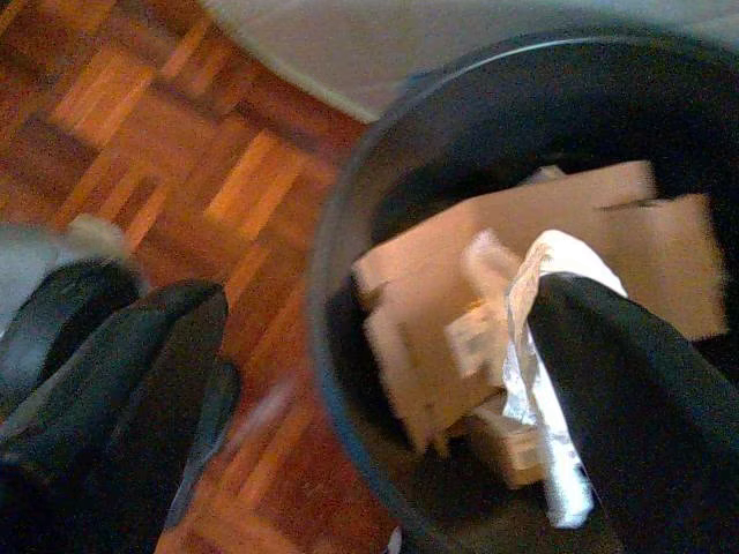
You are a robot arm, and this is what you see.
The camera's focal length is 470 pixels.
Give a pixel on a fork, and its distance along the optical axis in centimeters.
I can't answer that: there isn't a fork in the photo.
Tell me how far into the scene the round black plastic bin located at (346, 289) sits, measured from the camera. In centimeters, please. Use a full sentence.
From where the picture was taken, the round black plastic bin located at (346, 289) is about 26.7 cm away.
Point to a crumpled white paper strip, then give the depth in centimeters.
(531, 346), 10.8 cm
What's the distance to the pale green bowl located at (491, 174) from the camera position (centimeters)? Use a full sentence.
I can't tell, because I don't see any pale green bowl.
